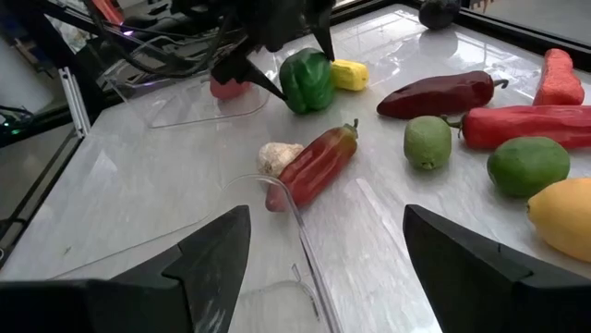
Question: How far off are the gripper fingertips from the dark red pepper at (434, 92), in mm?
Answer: roughly 289 mm

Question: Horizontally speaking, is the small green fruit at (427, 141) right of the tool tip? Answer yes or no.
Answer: yes

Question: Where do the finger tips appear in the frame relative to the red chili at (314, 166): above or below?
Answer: below

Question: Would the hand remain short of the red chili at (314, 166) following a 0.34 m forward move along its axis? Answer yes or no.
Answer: no

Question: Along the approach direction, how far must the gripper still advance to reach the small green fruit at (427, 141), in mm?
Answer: roughly 173 mm

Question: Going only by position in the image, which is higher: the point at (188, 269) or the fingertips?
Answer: the fingertips

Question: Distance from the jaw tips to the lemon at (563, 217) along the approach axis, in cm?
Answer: roughly 7.3 cm

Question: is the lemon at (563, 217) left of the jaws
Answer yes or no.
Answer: no

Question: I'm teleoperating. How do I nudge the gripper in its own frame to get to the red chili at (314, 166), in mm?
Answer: right: 4 mm / down: 46 mm / forward: 184 mm

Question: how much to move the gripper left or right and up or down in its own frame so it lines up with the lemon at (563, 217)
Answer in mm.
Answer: right: 160 mm / down: 41 mm

